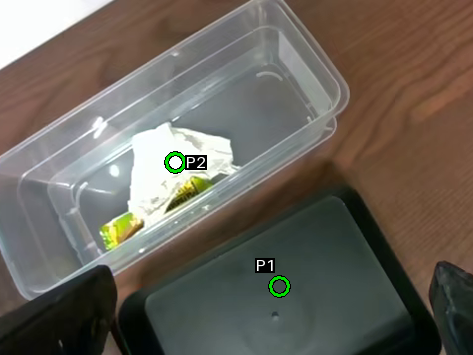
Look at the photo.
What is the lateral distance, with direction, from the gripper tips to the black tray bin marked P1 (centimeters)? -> 1.3 cm to the right.
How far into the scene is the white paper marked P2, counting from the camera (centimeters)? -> 35.0 cm.
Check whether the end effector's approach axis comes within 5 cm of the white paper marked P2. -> No.
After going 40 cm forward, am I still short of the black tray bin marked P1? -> No.
